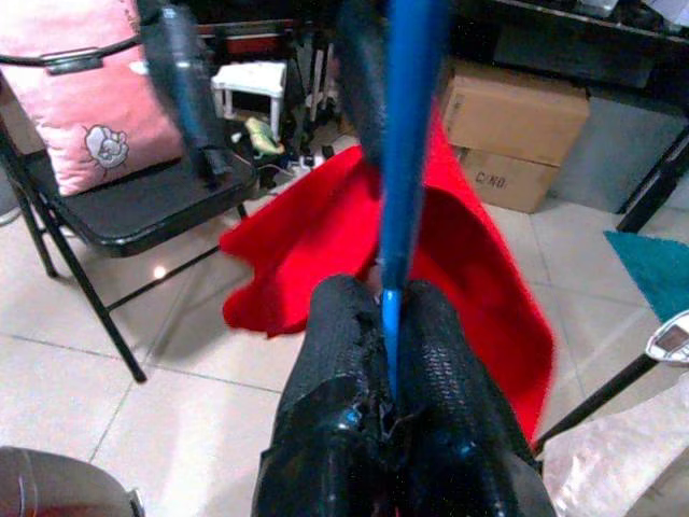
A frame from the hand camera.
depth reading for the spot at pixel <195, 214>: 870 mm
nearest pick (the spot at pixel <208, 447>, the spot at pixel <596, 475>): the spot at pixel <596, 475>
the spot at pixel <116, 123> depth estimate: 807 mm
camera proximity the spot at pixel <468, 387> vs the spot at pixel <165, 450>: the spot at pixel <468, 387>
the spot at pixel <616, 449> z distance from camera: 407 mm
